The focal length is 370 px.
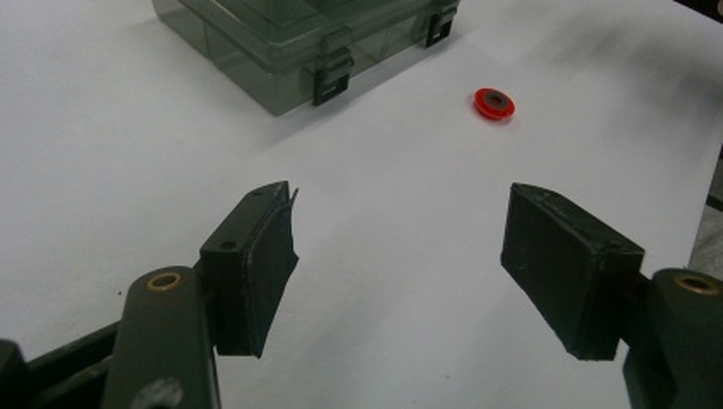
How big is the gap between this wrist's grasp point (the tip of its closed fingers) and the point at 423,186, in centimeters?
10.3

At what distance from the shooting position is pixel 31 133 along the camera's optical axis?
0.599 feet

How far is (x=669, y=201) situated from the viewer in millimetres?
243

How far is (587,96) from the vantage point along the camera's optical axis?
0.973 ft

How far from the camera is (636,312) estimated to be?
0.067 meters

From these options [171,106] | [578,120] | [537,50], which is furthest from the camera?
[537,50]

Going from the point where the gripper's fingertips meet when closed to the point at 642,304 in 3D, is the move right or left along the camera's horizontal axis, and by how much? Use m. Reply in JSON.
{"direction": "right", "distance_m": 0.041}

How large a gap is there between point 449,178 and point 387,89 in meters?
0.080

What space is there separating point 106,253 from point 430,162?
17.0cm

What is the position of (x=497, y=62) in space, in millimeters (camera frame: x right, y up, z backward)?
(110, 116, -300)

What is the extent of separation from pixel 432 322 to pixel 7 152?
0.214 metres

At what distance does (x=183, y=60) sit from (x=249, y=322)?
0.705 feet

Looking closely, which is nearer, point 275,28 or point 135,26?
point 275,28

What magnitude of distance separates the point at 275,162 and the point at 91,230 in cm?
8.9

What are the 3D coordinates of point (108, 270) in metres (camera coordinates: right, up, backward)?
(-0.105, -0.027, -0.153)

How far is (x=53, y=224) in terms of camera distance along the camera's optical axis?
159mm

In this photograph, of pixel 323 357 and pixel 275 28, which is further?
pixel 275 28

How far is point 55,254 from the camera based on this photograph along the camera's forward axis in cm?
15.2

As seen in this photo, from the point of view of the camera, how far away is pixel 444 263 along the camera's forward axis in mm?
185

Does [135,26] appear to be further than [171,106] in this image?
Yes

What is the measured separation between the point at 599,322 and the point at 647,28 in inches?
17.94

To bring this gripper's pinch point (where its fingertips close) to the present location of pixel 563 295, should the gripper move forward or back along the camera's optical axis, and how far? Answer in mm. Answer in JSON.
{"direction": "back", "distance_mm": 34}

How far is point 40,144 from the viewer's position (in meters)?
0.180

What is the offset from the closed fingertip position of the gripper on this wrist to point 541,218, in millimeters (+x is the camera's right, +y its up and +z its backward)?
(32, -1, 27)

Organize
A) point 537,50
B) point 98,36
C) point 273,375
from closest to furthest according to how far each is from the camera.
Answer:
point 273,375 < point 98,36 < point 537,50

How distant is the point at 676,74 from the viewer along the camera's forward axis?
34.2cm

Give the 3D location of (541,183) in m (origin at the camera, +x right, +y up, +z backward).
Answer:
(0.112, 0.013, -0.230)
